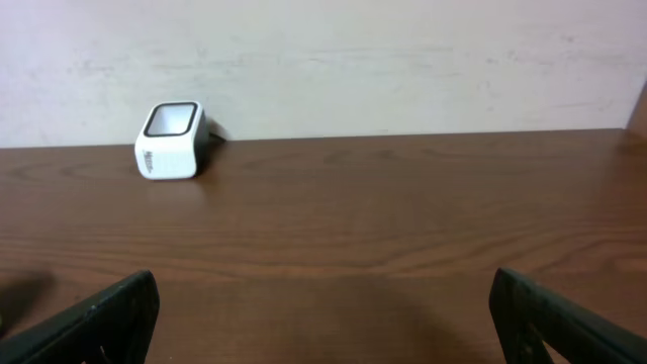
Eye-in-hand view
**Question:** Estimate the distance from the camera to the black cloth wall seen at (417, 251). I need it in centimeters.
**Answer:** can't see any black cloth wall

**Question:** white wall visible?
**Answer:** yes

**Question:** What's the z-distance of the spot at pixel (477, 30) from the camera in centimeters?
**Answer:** 51.6 centimetres

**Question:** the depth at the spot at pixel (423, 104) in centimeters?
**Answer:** 57.7 centimetres

